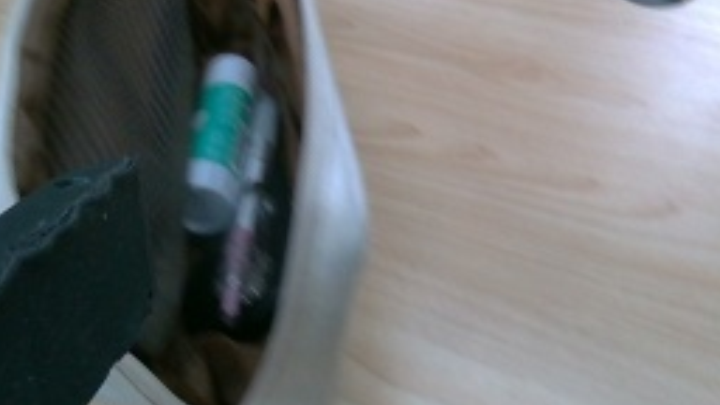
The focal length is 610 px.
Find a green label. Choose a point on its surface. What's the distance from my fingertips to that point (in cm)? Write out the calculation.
Where the fingertips would meet: pixel (446, 173), depth ≈ 11.2 cm
Green label: pixel (223, 116), depth ≈ 24.6 cm
Ahead = object depth - fingertip depth = 24.6 - 11.2 = 13.4 cm
Right of the fingertips ≈ -7.9 cm
Down from the fingertips ≈ -1.5 cm
Straight-line distance = sqrt(ahead^2 + right^2 + down^2) = sqrt(13.4^2 + (-7.9)^2 + (-1.5)^2) = 15.6 cm
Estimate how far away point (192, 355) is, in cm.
17.3
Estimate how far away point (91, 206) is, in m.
0.072
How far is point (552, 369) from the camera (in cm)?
21.2
